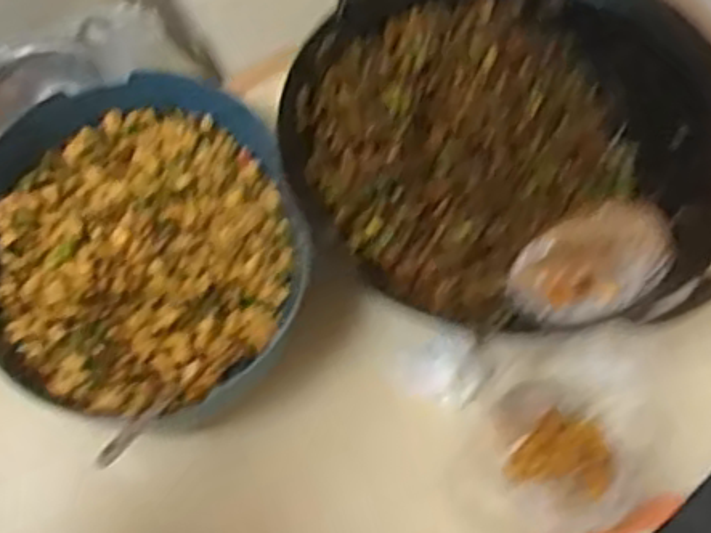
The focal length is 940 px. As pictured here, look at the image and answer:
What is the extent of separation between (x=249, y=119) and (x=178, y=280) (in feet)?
0.50

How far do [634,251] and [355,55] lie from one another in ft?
0.91

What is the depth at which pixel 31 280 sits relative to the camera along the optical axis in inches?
28.50

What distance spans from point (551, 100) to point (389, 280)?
226 millimetres

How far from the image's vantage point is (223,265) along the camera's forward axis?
76.1cm

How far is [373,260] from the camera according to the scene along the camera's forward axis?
29.48 inches

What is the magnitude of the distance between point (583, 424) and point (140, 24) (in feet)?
2.51

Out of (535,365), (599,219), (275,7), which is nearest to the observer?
(599,219)

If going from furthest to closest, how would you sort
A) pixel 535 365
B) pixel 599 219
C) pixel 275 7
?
pixel 275 7, pixel 535 365, pixel 599 219

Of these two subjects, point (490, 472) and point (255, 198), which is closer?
point (490, 472)

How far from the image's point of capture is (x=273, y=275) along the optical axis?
30.58 inches

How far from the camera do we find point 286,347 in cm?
73.5

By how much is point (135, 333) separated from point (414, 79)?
1.018 ft

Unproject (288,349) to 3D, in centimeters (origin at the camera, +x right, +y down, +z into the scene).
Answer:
(-5.3, 6.5, 73.4)

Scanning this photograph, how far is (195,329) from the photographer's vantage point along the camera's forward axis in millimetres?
762

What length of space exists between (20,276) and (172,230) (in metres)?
0.12

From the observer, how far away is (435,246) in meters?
0.77

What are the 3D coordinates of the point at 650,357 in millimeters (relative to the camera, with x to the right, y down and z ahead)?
(230, 71, 739)

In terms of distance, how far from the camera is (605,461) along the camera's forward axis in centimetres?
70.1

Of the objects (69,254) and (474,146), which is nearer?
(69,254)

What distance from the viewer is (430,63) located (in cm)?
79.1

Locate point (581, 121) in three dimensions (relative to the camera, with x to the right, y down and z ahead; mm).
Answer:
(198, -127, 829)
